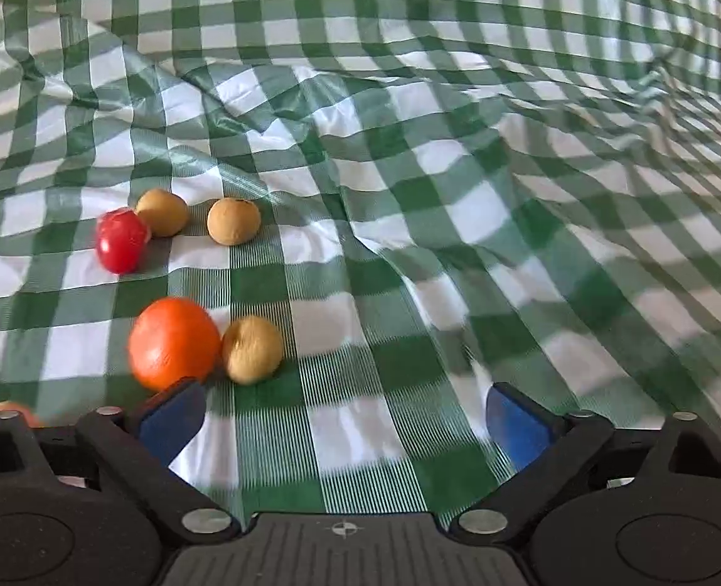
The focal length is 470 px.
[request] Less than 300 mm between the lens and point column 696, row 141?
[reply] No.
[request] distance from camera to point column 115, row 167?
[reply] Around 276 mm.
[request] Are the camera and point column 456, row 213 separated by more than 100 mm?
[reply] Yes.
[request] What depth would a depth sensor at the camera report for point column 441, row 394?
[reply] Around 179 mm.
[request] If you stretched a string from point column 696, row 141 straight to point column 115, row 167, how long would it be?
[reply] Around 551 mm.
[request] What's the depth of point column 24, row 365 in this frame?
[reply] Around 169 mm.
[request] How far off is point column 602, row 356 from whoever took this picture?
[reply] Around 184 mm.
